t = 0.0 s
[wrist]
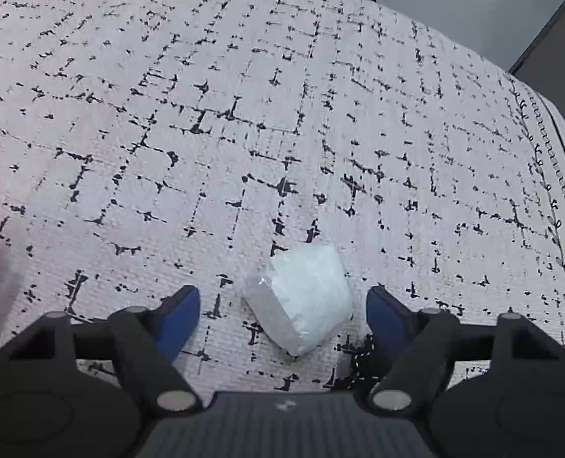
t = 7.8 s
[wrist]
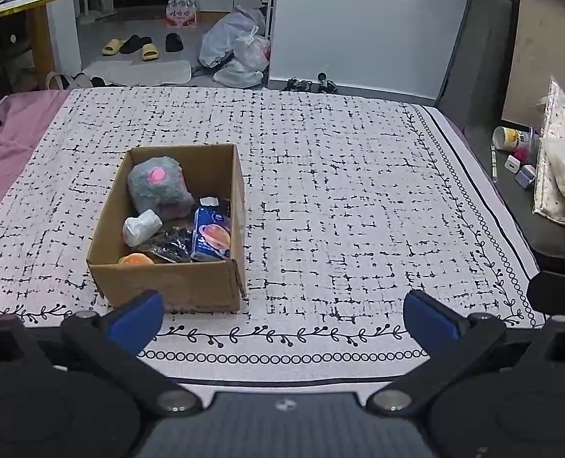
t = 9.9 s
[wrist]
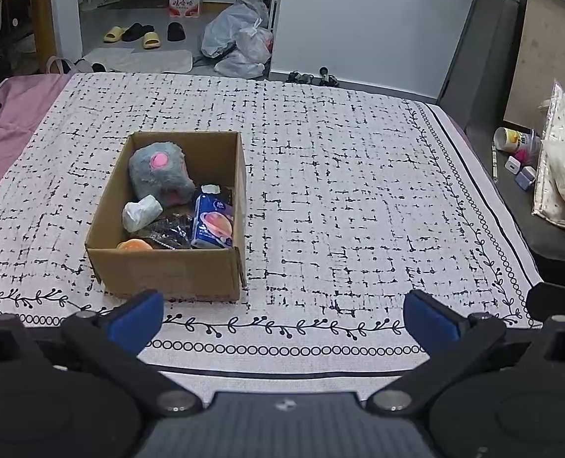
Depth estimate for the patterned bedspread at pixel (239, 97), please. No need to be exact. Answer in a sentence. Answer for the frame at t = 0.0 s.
It's roughly 22 centimeters from the lens.
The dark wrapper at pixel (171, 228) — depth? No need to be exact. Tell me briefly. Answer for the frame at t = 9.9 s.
Approximately 41 centimeters.
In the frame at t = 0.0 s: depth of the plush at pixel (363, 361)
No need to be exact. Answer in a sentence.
The depth is 17 centimeters.
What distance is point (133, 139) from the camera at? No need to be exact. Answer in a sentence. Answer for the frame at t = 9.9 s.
It's roughly 45 centimeters from the lens.
